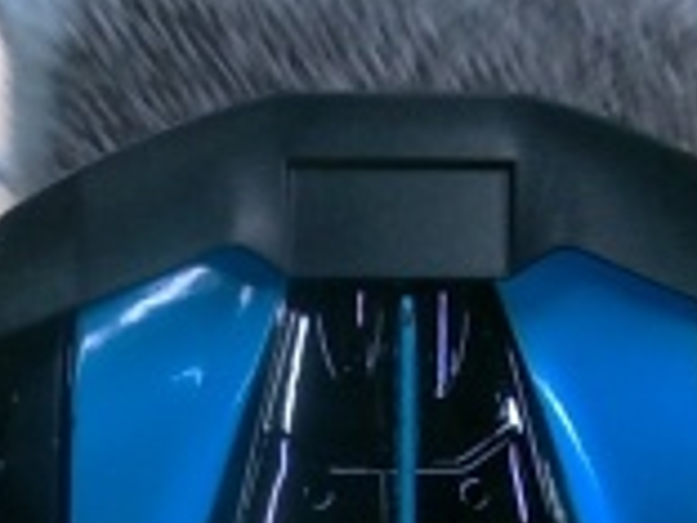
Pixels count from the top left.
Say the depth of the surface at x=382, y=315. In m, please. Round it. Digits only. 0.07
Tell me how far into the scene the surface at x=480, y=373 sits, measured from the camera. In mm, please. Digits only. 71
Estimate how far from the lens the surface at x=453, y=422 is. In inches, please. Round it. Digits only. 3
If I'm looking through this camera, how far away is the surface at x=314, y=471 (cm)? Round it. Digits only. 7
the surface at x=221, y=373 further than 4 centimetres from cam yep
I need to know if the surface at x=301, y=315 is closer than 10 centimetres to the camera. yep
